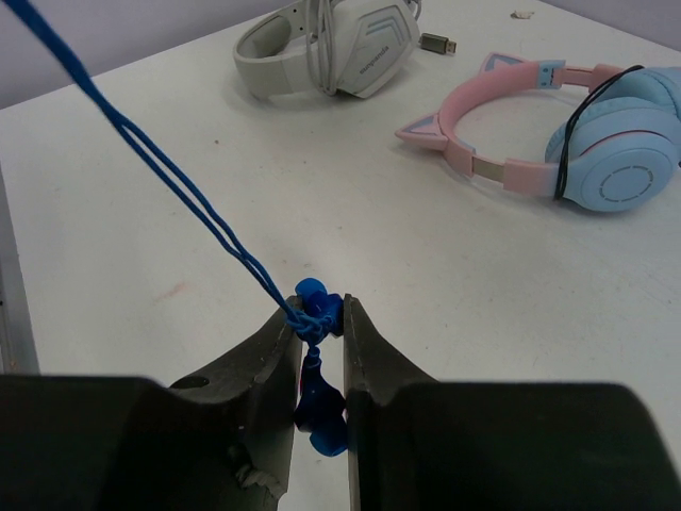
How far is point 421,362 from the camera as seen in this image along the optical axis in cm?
27.4

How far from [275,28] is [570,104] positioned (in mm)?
355

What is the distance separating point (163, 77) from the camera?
538mm

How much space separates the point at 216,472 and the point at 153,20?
0.684 m

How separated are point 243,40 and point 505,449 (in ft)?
1.786

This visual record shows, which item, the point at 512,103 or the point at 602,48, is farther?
the point at 602,48

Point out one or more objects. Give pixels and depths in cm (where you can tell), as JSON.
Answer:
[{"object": "pink cat-ear headphones", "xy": [553, 149], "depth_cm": 32.0}, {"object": "doubled cable", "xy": [160, 160]}]

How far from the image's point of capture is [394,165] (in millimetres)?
393

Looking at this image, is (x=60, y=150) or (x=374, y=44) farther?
(x=60, y=150)

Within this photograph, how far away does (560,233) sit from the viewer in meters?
0.327

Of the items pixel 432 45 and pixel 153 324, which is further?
pixel 432 45

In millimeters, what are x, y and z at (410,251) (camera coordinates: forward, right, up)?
(329, 55, 8)

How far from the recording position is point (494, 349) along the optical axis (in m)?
0.275

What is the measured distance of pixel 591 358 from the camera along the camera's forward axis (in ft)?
0.869

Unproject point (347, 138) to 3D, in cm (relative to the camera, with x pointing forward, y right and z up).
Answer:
(42.4, 0.7, 12.5)

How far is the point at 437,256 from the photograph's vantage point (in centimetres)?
32.5

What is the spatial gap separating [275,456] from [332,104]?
43.3cm

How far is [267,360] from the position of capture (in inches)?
3.48
